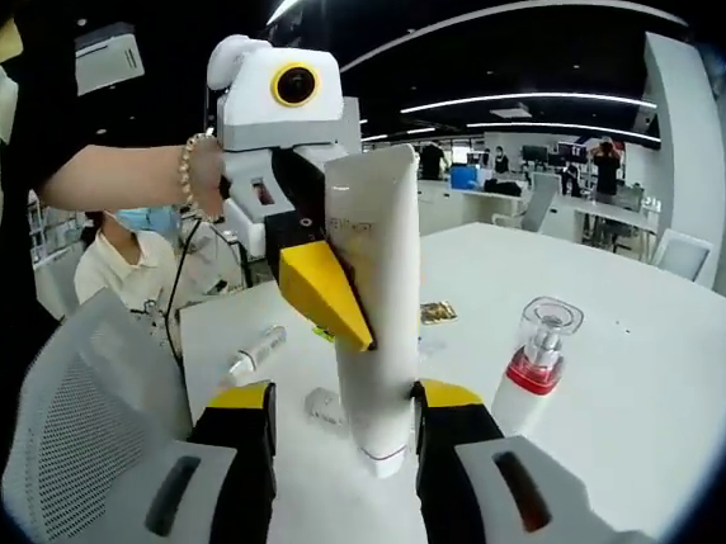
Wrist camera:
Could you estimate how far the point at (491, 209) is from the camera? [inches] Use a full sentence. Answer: From where the picture was taken, the point at (491, 209) is about 99.2 in away.
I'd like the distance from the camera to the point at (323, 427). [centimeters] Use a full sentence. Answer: The camera is separated from the point at (323, 427) by 25.1 cm.
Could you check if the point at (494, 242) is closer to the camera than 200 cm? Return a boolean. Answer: True
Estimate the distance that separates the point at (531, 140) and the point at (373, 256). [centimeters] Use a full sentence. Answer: The actual distance between the point at (531, 140) and the point at (373, 256) is close to 592.2 cm.
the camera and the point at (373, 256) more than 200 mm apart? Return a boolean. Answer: False
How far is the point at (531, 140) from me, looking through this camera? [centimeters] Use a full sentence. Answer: Relative to the camera, the point at (531, 140) sits at a depth of 415.1 cm.
